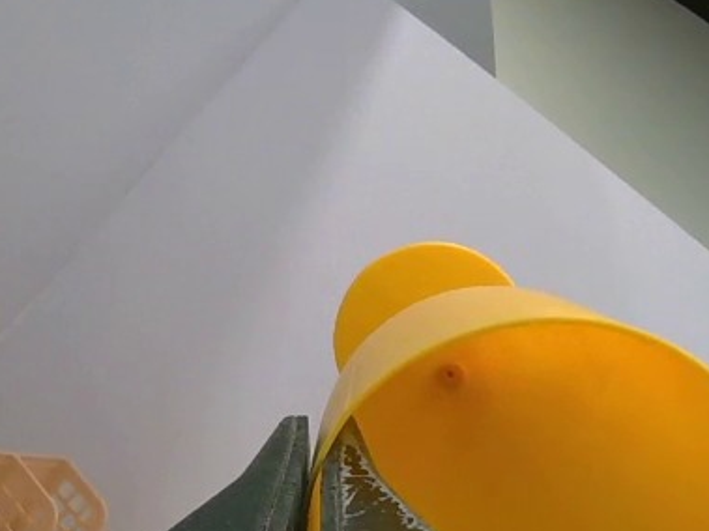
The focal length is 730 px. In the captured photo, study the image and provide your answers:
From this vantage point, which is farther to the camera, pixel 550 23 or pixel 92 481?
pixel 550 23

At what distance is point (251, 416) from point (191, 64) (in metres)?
0.411

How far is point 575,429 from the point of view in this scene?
0.597 ft

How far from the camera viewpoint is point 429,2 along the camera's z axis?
116.9 centimetres

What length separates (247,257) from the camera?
870mm

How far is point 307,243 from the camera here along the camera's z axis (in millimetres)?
865

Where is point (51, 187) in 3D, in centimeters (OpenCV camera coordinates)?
(-33.1, -8.4, 80.0)

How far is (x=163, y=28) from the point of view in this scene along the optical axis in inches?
30.67

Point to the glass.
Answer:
[577, 434]

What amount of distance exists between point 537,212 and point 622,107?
1.482 meters

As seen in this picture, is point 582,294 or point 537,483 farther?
point 582,294

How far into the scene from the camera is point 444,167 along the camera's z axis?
86.3cm

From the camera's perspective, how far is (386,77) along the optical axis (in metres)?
0.894

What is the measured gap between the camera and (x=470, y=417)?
0.658 feet

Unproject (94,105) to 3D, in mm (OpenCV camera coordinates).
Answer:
(-271, -166, 770)

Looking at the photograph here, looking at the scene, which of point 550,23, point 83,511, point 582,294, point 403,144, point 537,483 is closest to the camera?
point 537,483

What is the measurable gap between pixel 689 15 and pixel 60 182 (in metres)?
2.030

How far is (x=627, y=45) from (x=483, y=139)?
1569 millimetres
